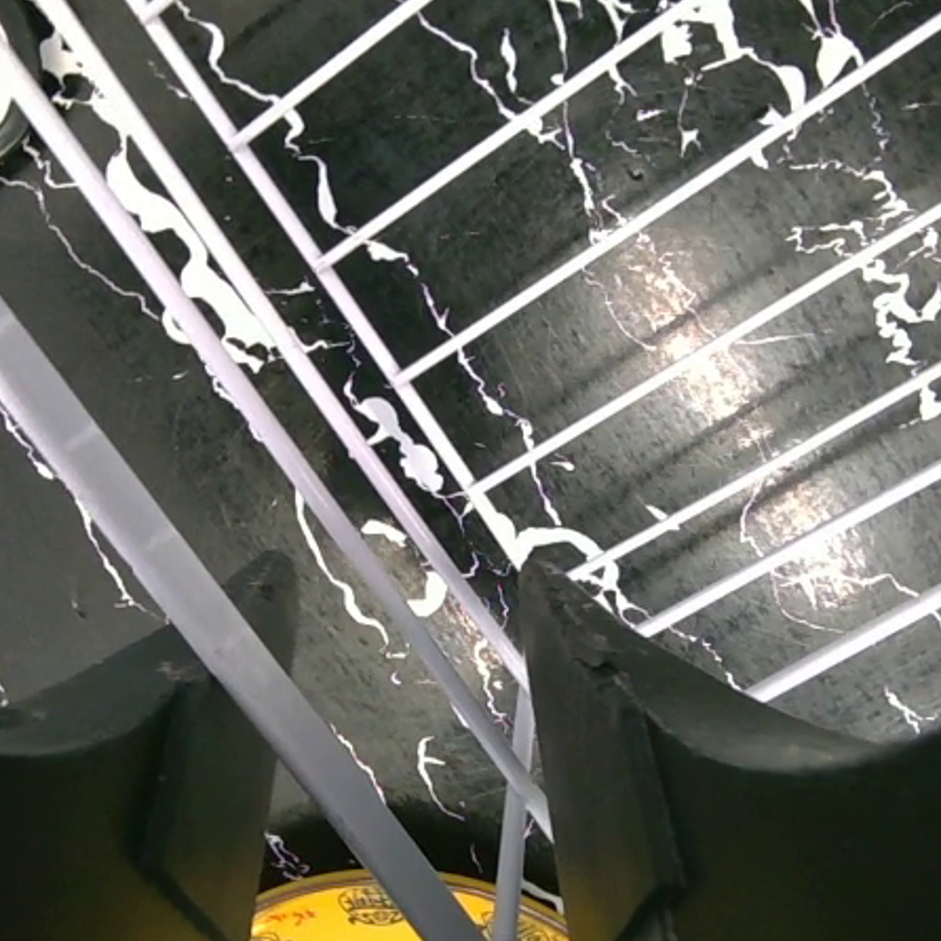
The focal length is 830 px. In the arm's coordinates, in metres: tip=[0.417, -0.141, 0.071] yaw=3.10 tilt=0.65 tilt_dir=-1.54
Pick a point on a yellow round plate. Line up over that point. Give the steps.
Yellow round plate: pixel (323, 923)
Where the gripper would land: (427, 498)
Error right in the image ≈ -0.029 m
Error up in the image ≈ -0.127 m
Image right, in the arm's axes = (cos(yaw), sin(yaw)) = (cos(3.10), sin(3.10)) = (-0.999, 0.042)
Image up, in the arm's axes = (-sin(yaw), cos(yaw)) = (-0.042, -0.999)
Move = error right × image right + error up × image up = -0.029 × (-0.999, 0.042) + (-0.127) × (-0.042, -0.999) = (0.034, 0.126) m
Target = tip + move = (0.417, -0.141) + (0.034, 0.126) = (0.451, -0.015) m
Distance to move = √(0.034² + 0.126²) = 0.131 m
Lined up before the move (within 0.02 m)? 0.131 ≥ 0.02, so no
